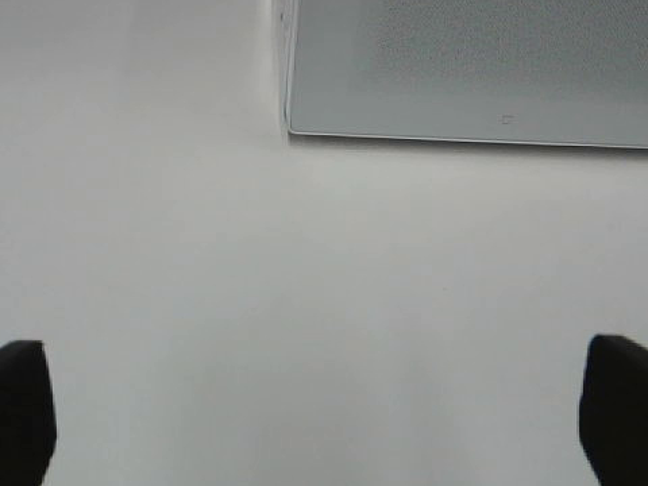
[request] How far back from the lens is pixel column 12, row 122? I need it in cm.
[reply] around 50.2 cm
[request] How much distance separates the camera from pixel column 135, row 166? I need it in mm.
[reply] around 483 mm
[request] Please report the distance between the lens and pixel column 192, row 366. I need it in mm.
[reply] around 384 mm
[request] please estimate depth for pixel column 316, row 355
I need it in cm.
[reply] around 39.7 cm
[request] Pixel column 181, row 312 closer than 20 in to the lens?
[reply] yes
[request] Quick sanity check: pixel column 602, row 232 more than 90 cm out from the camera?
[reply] no
